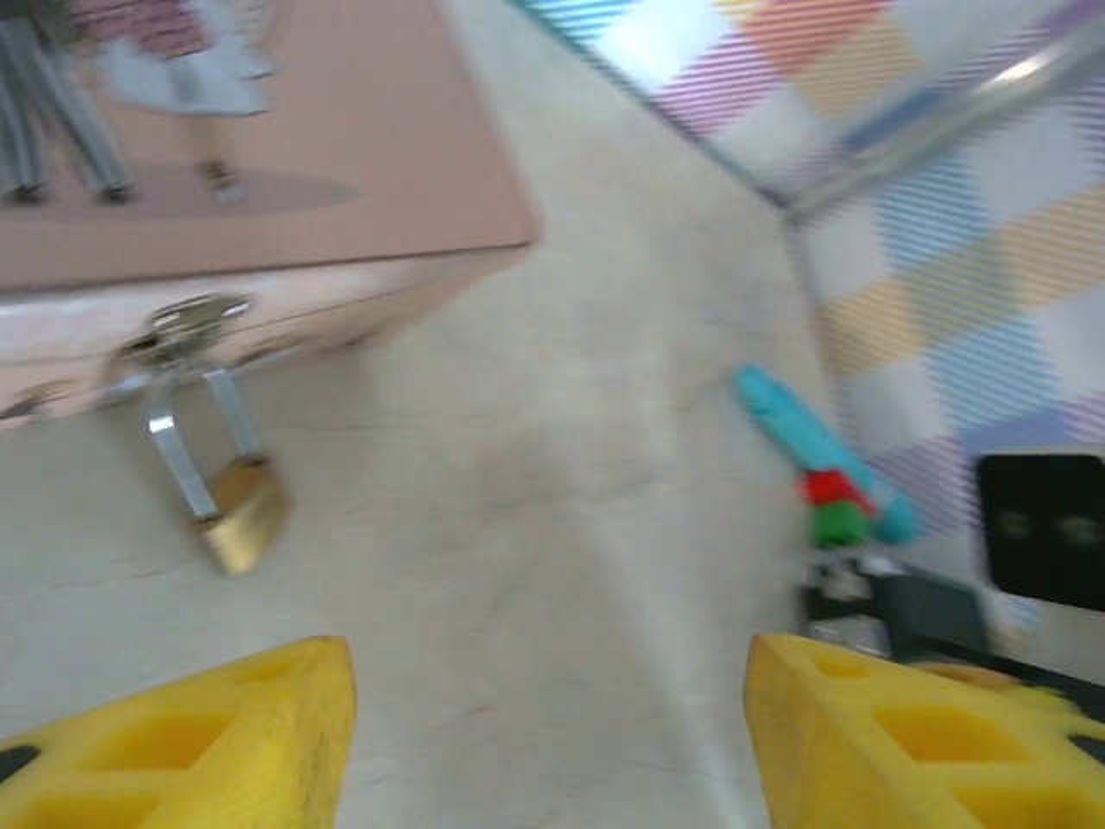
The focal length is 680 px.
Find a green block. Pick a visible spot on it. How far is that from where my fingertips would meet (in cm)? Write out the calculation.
Where the fingertips would meet: at (548, 673), depth ≈ 9.3 cm
Green block: at (841, 525), depth ≈ 50.4 cm
Ahead = object depth - fingertip depth = 50.4 - 9.3 = 41.1 cm
Right of the fingertips ≈ 22.3 cm
Down from the fingertips ≈ 4.6 cm
Straight-line distance = √(ahead² + right² + down²) = √(41.1² + 22.3² + 4.6²) = 47.0 cm
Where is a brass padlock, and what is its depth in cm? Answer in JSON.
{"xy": [239, 513], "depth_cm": 18.9}
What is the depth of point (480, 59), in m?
0.403
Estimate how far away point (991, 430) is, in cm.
61.5
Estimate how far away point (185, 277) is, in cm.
13.5
